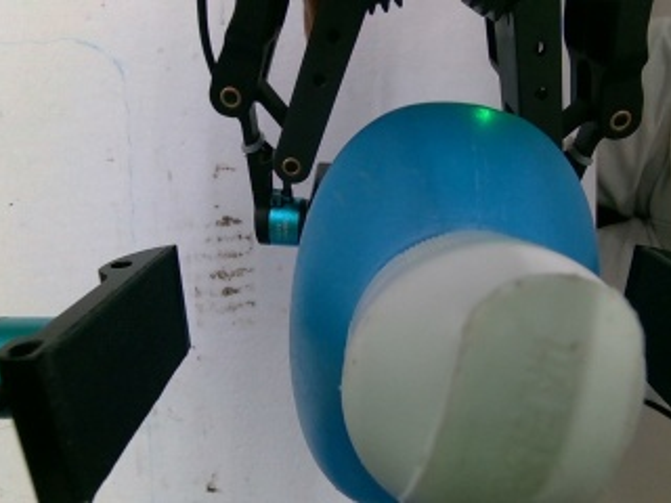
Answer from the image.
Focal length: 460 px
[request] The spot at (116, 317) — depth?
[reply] 7.6 centimeters
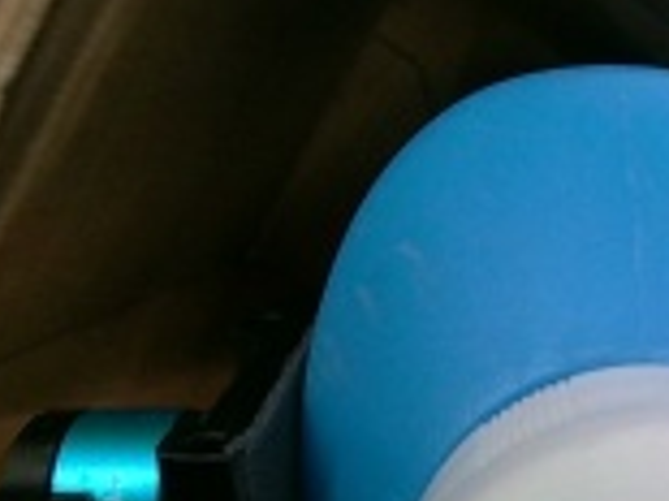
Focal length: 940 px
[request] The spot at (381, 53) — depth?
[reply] 25.0 centimeters
